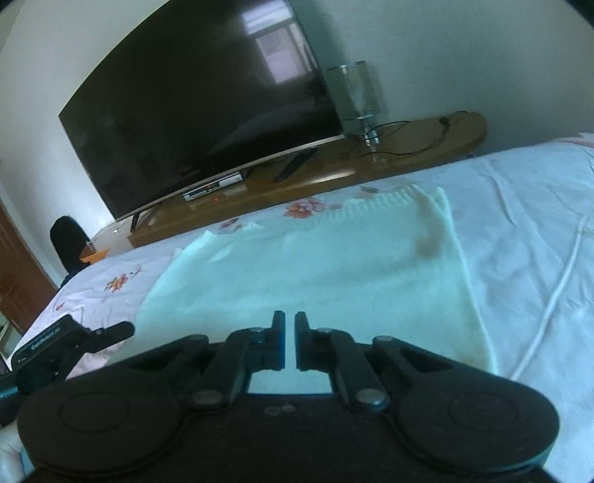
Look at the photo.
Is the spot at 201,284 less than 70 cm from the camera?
Yes
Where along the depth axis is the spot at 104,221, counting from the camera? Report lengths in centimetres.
168.6
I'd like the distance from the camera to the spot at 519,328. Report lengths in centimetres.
13.3
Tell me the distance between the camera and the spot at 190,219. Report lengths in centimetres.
95.7
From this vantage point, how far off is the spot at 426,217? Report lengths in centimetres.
26.7
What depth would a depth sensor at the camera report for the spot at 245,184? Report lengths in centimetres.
92.1
